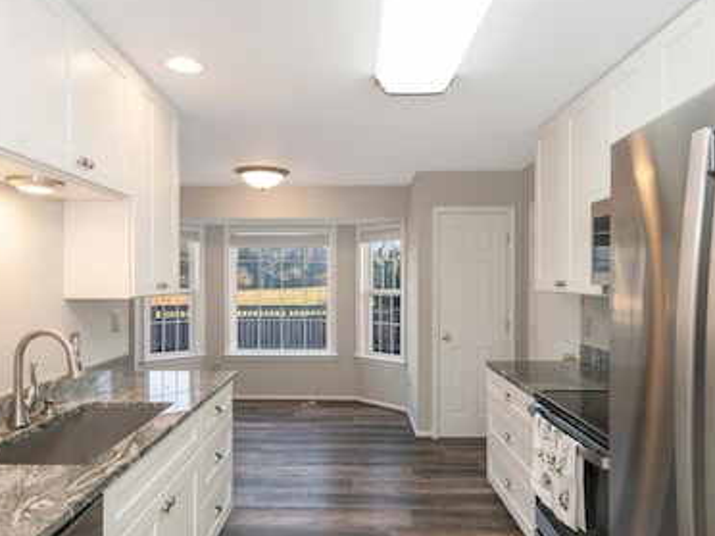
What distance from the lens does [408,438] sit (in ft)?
14.7

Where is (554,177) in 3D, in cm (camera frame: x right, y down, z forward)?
(121, -55, 306)

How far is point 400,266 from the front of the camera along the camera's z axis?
218 inches

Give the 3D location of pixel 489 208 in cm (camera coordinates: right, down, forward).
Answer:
(125, -55, 468)

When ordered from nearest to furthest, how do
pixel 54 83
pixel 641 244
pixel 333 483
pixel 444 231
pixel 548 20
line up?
1. pixel 641 244
2. pixel 54 83
3. pixel 548 20
4. pixel 333 483
5. pixel 444 231

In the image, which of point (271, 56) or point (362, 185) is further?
point (362, 185)

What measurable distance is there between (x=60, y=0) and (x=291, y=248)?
4374 millimetres

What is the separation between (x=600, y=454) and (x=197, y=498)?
169 cm

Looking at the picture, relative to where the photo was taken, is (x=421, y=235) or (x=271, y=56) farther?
(x=421, y=235)

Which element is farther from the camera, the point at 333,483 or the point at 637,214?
the point at 333,483

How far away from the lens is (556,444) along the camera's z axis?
6.68 ft

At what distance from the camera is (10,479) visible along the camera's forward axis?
4.03ft

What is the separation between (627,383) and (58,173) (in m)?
1.90

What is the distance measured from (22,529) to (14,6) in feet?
4.90

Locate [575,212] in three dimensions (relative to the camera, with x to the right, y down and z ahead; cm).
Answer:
(121, -30, 274)

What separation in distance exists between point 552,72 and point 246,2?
1.51 metres

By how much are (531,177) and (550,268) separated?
1731mm

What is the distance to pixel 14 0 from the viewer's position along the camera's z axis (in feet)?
4.87

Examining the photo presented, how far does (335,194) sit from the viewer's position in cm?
520

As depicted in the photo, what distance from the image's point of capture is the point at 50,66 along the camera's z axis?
1.65 metres

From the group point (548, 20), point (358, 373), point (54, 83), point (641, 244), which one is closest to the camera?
point (641, 244)

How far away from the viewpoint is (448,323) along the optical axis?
15.1 ft

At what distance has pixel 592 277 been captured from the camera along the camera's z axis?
94.8 inches
